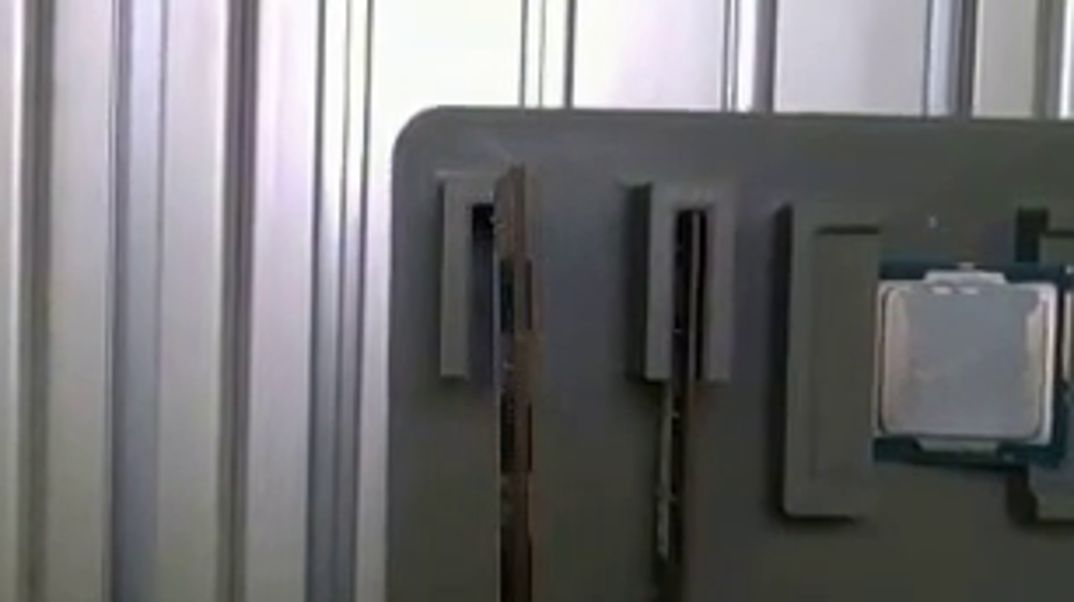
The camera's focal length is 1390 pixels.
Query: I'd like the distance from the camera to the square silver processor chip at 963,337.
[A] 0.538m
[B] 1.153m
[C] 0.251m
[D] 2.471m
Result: C
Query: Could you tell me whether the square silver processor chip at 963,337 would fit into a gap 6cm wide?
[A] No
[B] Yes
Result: B
